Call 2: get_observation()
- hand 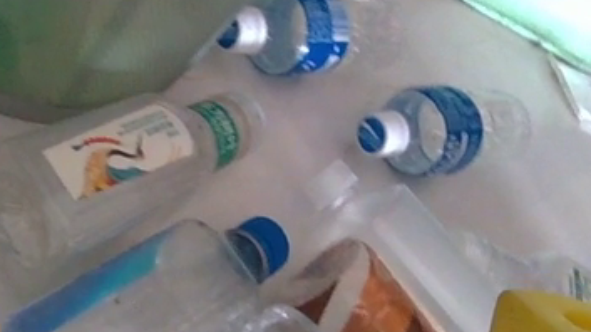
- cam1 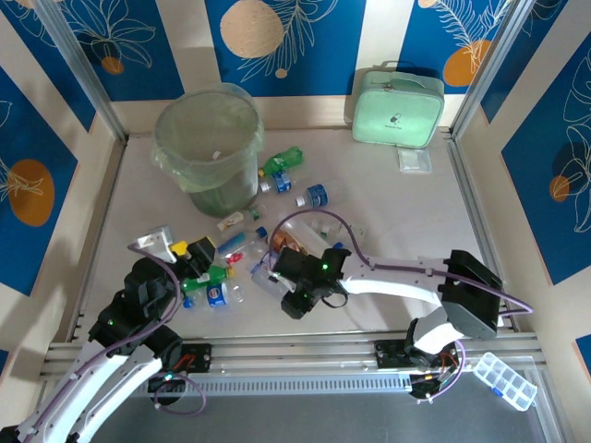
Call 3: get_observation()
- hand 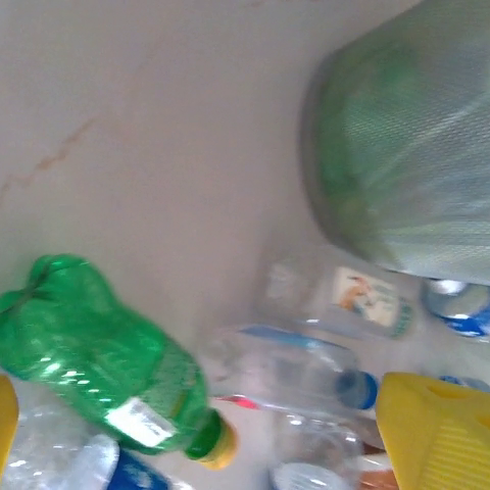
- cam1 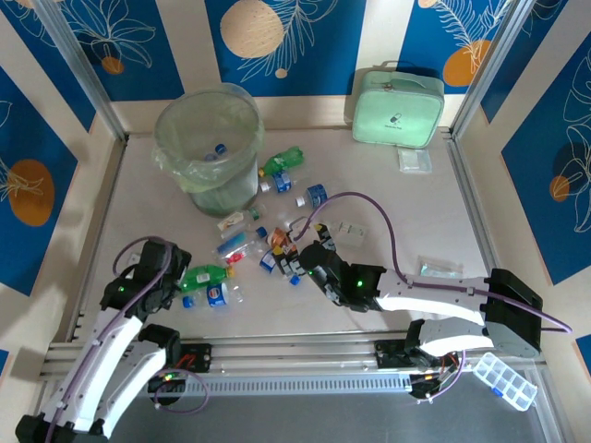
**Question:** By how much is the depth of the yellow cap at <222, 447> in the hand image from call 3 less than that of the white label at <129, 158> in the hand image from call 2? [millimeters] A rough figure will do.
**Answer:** 60 millimeters

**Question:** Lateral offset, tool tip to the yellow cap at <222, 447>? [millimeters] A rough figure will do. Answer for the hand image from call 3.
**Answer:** right by 17 millimeters

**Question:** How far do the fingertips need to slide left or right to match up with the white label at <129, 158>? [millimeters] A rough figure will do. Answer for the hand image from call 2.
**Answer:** left by 48 millimeters

